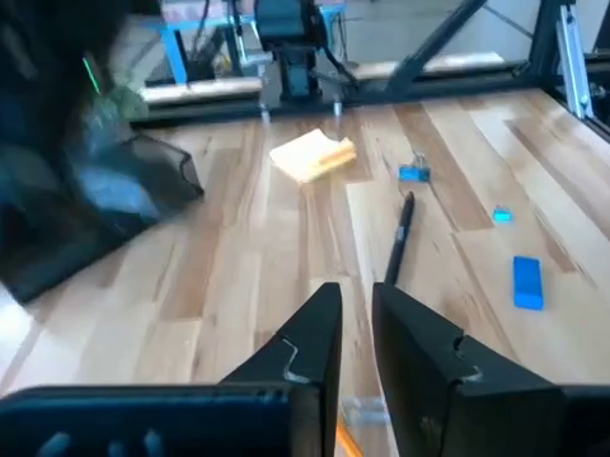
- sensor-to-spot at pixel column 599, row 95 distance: 0.614 m
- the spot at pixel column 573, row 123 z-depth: 0.515 m
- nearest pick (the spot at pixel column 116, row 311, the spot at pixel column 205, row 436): the spot at pixel column 205, row 436
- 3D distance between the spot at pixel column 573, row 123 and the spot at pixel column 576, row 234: 0.232 m
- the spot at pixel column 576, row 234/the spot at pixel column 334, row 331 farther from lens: the spot at pixel column 576, row 234
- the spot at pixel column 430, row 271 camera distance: 0.350 m
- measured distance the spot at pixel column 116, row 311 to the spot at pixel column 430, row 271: 0.271 m
